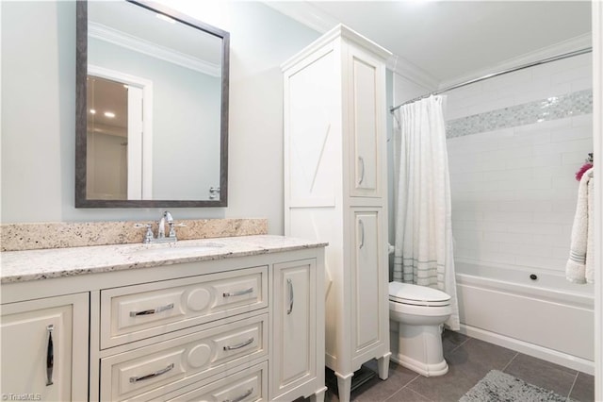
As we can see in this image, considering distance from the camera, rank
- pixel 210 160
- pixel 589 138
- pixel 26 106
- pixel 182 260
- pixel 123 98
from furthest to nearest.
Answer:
pixel 589 138 → pixel 210 160 → pixel 123 98 → pixel 26 106 → pixel 182 260

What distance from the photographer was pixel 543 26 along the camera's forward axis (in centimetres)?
237

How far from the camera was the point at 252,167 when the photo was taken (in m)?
1.91

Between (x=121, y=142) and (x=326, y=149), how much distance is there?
3.58 ft

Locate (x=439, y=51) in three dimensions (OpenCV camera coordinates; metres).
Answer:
(1.34, -1.45, 2.76)

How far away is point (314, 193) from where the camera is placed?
5.83ft

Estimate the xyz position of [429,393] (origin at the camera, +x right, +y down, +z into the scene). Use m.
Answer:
(0.75, 1.12, 1.67)

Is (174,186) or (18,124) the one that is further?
(174,186)

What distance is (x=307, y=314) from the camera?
1422mm

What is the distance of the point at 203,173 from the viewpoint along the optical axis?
1688 mm

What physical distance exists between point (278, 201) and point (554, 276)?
262cm

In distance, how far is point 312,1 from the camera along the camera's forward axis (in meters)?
2.07

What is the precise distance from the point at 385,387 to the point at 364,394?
165 millimetres

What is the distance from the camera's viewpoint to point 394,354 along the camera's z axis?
2055 millimetres

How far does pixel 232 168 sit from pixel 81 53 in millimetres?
896

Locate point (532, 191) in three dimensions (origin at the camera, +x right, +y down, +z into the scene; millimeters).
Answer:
(2262, -97, 2785)

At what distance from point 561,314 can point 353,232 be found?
163 centimetres

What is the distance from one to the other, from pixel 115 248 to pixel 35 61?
0.88 meters

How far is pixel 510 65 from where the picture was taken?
294cm

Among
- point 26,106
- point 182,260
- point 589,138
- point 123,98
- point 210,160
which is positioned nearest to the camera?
point 182,260

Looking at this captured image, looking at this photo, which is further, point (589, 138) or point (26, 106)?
point (589, 138)

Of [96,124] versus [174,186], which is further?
[174,186]

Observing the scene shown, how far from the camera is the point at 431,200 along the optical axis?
7.77ft
